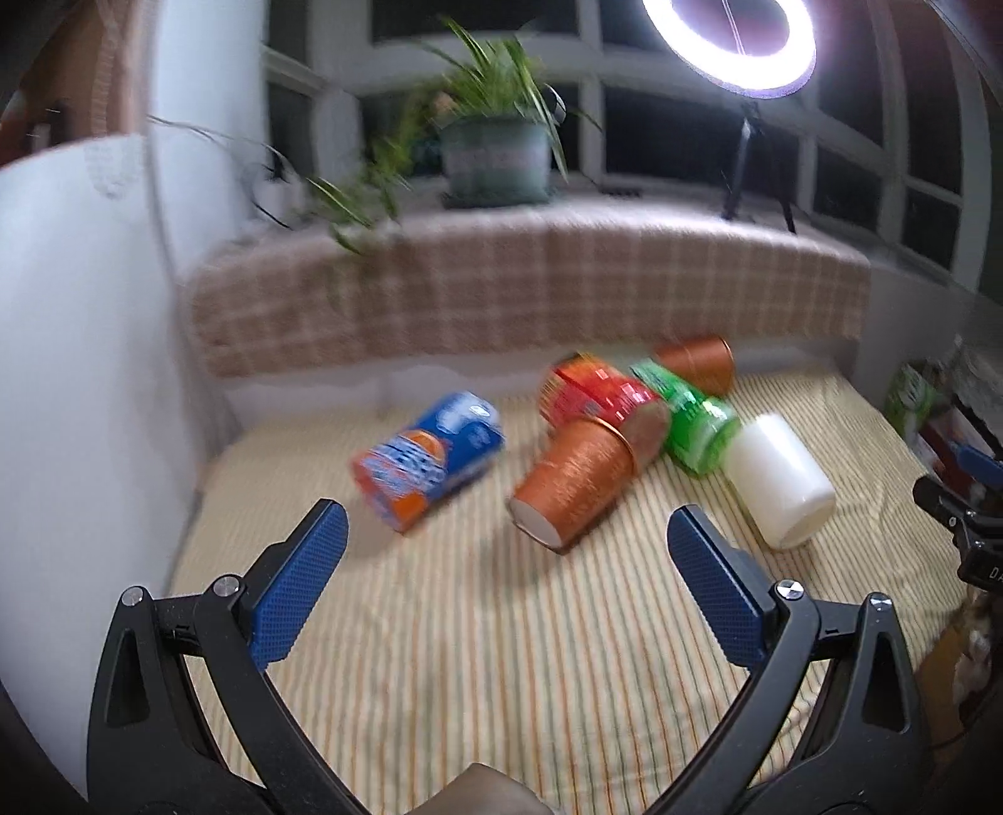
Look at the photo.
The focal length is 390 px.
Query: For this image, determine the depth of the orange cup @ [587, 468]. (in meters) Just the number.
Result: 0.266
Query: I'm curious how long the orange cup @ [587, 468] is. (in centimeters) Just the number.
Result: 10.0
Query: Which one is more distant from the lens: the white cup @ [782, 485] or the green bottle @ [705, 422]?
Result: green bottle
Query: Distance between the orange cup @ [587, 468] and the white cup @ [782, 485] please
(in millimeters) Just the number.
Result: 155
